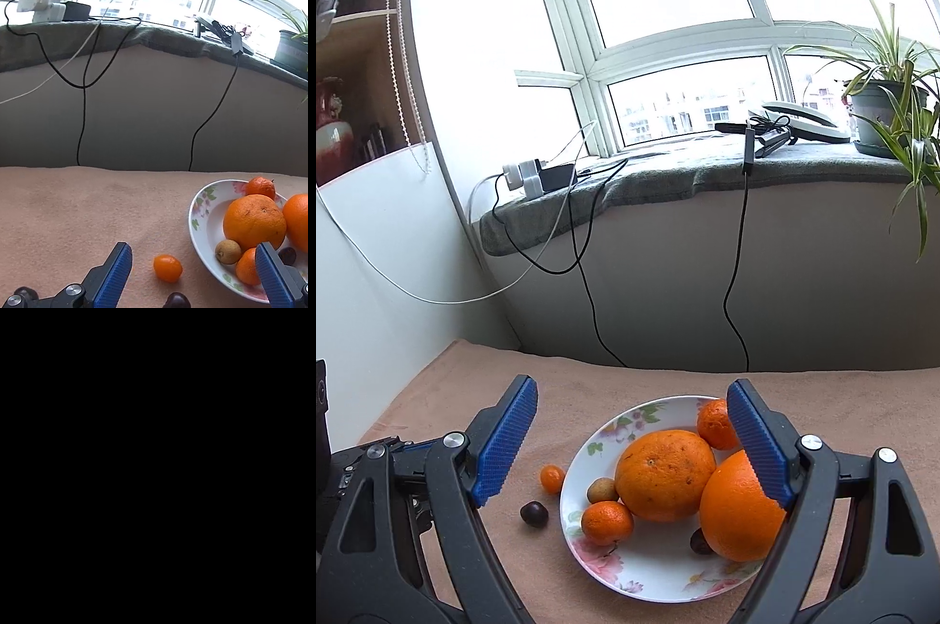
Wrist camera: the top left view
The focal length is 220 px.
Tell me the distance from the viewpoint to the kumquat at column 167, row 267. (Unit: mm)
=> 179 mm
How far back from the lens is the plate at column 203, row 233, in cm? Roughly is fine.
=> 22 cm
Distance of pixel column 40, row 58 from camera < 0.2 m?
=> no
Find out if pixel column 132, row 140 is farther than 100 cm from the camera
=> no
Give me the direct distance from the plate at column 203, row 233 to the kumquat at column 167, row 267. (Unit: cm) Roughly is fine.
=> 6 cm
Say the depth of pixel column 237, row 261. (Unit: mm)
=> 181 mm
